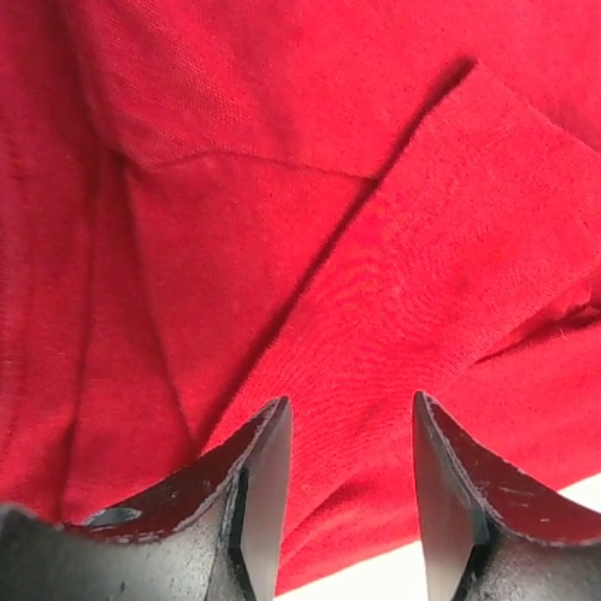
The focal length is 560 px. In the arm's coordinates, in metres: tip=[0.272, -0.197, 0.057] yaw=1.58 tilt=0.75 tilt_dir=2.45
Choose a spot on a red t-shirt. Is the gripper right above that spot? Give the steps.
Red t-shirt: at (461, 213)
Going straight down, the gripper lands at: (290, 368)
Error right in the image: about 0.064 m
Error up in the image: about 0.045 m
Image right, in the arm's axes = (cos(yaw), sin(yaw)) = (cos(1.58), sin(1.58)) = (-0.009, 1.000)
Image up, in the arm's axes = (-sin(yaw), cos(yaw)) = (-1.000, -0.009)
Move = error right * image right + error up * image up = 0.064 * (-0.009, 1.000) + 0.045 * (-1.000, -0.009) = (-0.046, 0.064) m
New position = tip + move = (0.272, -0.197) + (-0.046, 0.064) = (0.226, -0.133) m
Distance to move = sqrt((-0.046)^2 + 0.064^2) = 0.079 m
Lined up (within 0.02 m)? 0.079 >= 0.02, so no
